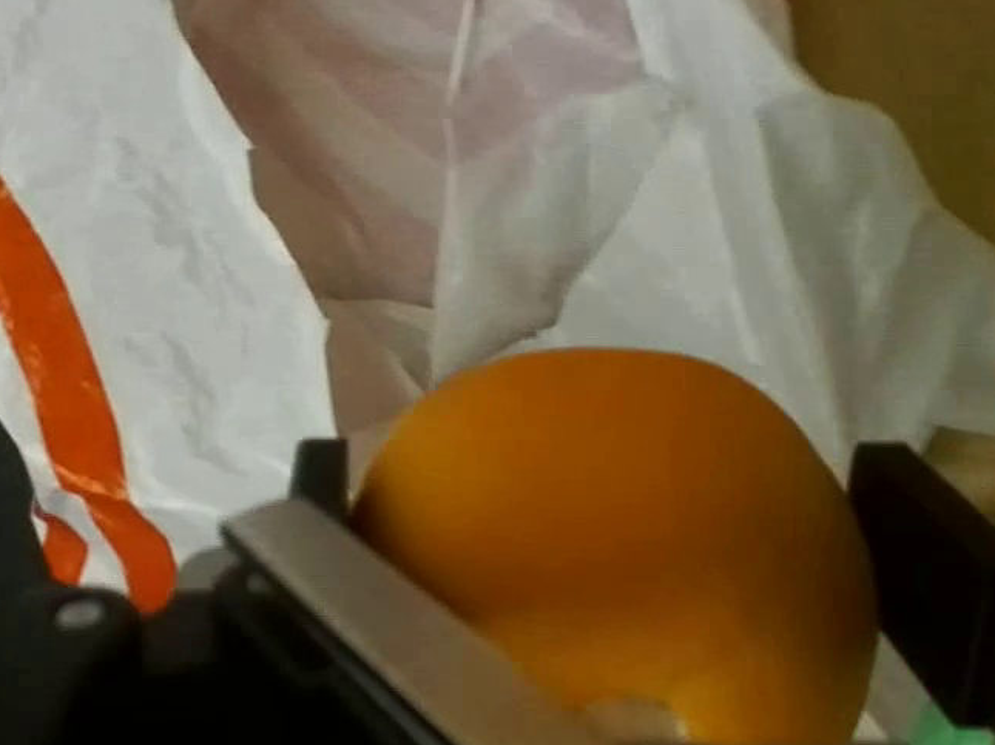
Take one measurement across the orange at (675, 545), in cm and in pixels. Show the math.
Physical size ≈ 6.2 cm
Edges: (374, 462), (874, 600)
Size in pixels = √((874 - 374)² + (600 - 462)²) = 519 px
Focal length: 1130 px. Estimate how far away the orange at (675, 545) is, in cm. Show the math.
Distance from the camera = focal length × physical size / size in pixels = 1130 × 6.2 / 519 = 13.5 cm
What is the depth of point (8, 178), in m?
0.291
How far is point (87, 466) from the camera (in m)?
0.297
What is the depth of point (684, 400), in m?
0.139
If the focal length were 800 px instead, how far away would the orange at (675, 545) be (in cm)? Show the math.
Distance from the camera = focal length × physical size / size in pixels = 800 × 6.2 / 519 = 9.6 cm
